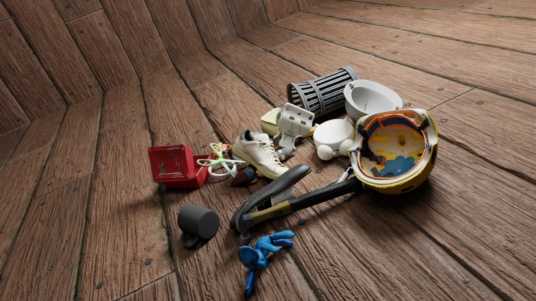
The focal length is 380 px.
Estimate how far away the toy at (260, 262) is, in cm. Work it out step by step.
Opposite edges: (294, 234), (244, 295)
Real size parallel to the image plane ~ 17.5 cm
Size in pixels = sqrt((294 - 244)**2 + (295 - 234)**2) = 79 px
Depth = focal length * real size / size in pixels = 380 * 17.5 / 79 = 84.2 cm
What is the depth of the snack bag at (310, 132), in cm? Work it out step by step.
Opposite edges: (302, 138), (318, 124)
Real size parallel to the image plane ~ 7.2 cm
Size in pixels = sqrt((318 - 302)**2 + (138 - 124)**2) = 21 px
Depth = focal length * real size / size in pixels = 380 * 7.2 / 21 = 130.3 cm
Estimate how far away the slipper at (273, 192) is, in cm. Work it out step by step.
Opposite edges: (232, 228), (301, 163)
Real size parallel to the image plane ~ 25.3 cm
Size in pixels = sqrt((301 - 232)**2 + (228 - 163)**2) = 95 px
Depth = focal length * real size / size in pixels = 380 * 25.3 / 95 = 101.2 cm
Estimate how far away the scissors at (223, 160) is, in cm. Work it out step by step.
Opposite edges: (209, 146), (236, 168)
Real size parallel to the image plane ~ 11.4 cm
Size in pixels = sqrt((236 - 209)**2 + (168 - 146)**2) = 35 px
Depth = focal length * real size / size in pixels = 380 * 11.4 / 35 = 123.8 cm
